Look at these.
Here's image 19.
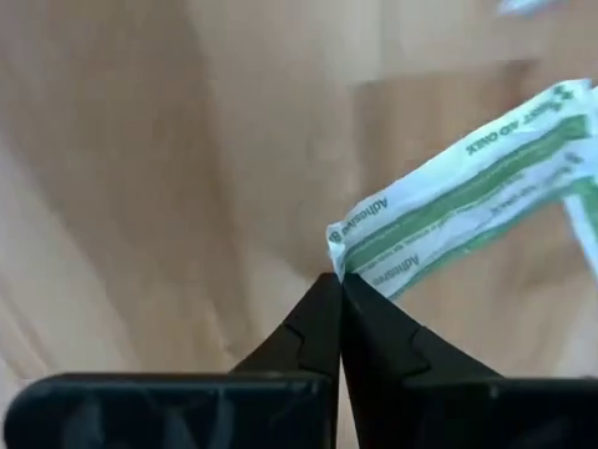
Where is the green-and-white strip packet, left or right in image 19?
right
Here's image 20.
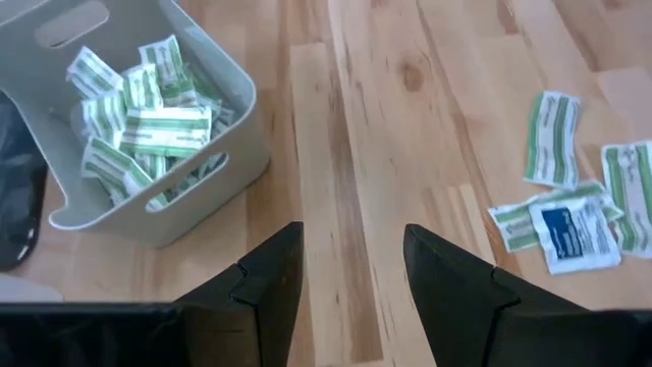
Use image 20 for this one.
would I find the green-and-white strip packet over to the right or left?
right
